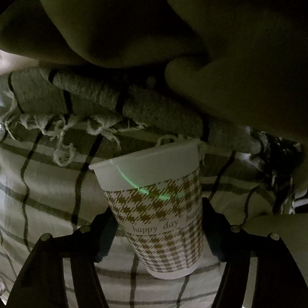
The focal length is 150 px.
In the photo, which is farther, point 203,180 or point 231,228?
point 203,180

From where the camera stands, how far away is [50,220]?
0.354 feet

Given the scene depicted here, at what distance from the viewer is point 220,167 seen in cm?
13.6

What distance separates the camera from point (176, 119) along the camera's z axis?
0.341ft

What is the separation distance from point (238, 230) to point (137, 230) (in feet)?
0.200

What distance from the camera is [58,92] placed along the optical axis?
0.093 meters

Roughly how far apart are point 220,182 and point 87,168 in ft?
0.428

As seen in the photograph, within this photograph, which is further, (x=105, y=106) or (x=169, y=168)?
(x=105, y=106)

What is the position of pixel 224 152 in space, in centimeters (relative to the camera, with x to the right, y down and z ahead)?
(7.0, -0.2, 13.3)

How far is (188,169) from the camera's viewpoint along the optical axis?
75 millimetres

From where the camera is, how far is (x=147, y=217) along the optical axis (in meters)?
0.072

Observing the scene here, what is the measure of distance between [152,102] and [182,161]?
0.174 ft

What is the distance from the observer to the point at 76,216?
11.4 centimetres

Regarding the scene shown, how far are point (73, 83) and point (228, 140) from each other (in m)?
0.132

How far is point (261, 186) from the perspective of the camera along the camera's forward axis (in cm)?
13.6

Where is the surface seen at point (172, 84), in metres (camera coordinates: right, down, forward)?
(0.013, -0.048, 0.093)

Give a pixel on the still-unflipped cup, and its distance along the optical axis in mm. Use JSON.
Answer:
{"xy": [158, 213], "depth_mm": 72}

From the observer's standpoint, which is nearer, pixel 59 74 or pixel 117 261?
pixel 59 74
